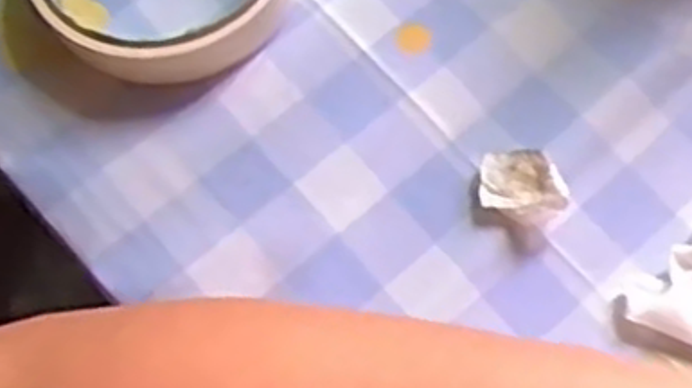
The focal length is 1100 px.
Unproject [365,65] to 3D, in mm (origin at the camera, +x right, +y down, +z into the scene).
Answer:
(6, -42, 358)

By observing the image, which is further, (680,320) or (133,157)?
(133,157)

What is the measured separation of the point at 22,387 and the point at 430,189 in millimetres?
133

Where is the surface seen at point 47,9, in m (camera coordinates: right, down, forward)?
(-0.092, -0.058, 0.354)

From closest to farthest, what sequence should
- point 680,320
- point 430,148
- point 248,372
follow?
point 248,372
point 680,320
point 430,148

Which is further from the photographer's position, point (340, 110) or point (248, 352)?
point (340, 110)

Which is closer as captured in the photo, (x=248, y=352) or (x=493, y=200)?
(x=248, y=352)

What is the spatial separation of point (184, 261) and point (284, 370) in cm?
9.2

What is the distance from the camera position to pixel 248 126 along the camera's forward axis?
0.35 meters

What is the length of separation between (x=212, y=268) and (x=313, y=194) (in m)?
0.04

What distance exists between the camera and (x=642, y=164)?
33.9 centimetres

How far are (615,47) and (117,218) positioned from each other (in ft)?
0.55

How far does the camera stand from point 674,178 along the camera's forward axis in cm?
33.7

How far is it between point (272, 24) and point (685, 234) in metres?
0.15

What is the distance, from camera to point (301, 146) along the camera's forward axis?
34.7 centimetres

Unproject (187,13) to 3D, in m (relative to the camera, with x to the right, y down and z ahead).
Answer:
(-0.053, -0.062, 0.381)

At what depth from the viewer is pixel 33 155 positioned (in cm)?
36.1

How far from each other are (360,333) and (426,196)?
3.47 inches

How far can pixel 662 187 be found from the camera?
33.5cm

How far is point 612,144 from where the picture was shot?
0.34 m

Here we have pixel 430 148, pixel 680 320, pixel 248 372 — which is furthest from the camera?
pixel 430 148

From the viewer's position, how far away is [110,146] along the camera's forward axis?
35.4 centimetres

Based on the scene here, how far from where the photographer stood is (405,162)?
1.133 ft
